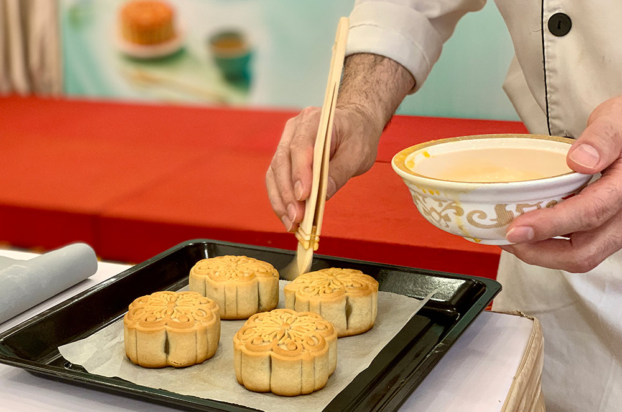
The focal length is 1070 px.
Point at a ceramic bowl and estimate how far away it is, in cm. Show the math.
Location: (486, 181)
Edge pixels: (408, 187), (589, 175)
Size in pixels = √((589 − 408)² + (187 − 175)²) = 181 px
Actual size ≈ 11.8 cm
Distance = focal length × actual size / size in pixels = 1070 × 11.8 / 181 = 69.8 cm
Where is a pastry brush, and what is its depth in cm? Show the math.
Location: (318, 165)
Edge pixels: (296, 277), (346, 17)
Size in pixels = √((346 − 296)² + (277 − 17)²) = 265 px
Actual size ≈ 19.7 cm
Distance = focal length × actual size / size in pixels = 1070 × 19.7 / 265 = 79.5 cm
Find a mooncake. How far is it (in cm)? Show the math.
Location: (285, 352)
Edge pixels: (233, 356), (336, 348)
Size in pixels = √((336 − 233)² + (356 − 348)²) = 103 px
Actual size ≈ 7.0 cm
Distance = focal length × actual size / size in pixels = 1070 × 7.0 / 103 = 72.7 cm
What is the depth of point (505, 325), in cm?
81.7
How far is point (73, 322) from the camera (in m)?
0.80
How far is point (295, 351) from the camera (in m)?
0.72
